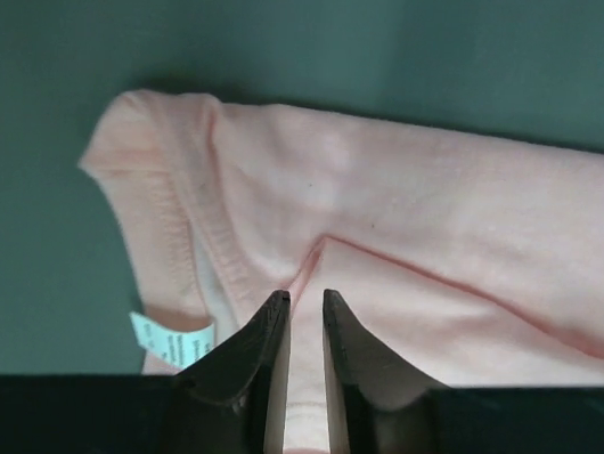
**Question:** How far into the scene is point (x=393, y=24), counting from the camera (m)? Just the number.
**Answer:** 0.13

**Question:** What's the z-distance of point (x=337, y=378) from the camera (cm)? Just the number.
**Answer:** 8

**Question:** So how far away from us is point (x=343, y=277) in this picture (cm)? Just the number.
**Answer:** 17

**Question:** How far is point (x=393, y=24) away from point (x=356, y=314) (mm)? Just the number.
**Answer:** 101

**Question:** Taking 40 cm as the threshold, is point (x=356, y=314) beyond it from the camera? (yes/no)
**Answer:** No

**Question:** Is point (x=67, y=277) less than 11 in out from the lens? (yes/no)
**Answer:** Yes

